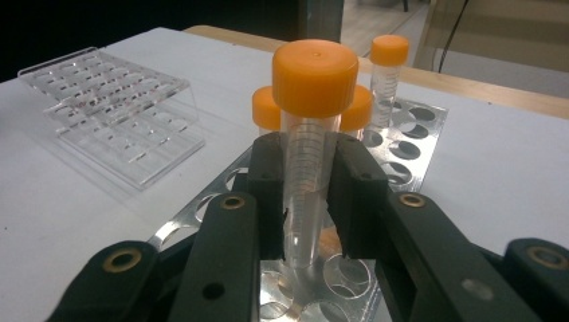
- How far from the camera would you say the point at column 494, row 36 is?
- Roughly 122.5 centimeters
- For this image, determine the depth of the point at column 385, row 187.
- Roughly 7.5 centimeters
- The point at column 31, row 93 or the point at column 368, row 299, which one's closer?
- The point at column 368, row 299
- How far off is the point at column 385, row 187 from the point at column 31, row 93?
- Roughly 50.2 centimeters
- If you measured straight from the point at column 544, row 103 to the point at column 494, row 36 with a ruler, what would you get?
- Roughly 109.6 centimeters
